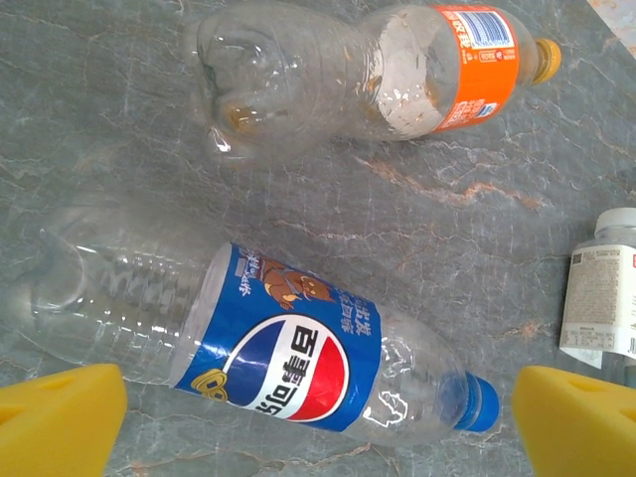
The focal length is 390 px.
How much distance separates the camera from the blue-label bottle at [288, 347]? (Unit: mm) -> approx. 152 millimetres
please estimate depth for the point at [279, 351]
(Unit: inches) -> approx. 5.9 inches
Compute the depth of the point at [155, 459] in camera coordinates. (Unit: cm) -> approx. 17.6 centimetres
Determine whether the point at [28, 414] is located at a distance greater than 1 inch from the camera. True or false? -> true
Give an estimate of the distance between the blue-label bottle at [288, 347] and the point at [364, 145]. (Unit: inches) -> approx. 5.8 inches
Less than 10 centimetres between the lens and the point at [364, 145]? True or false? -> false
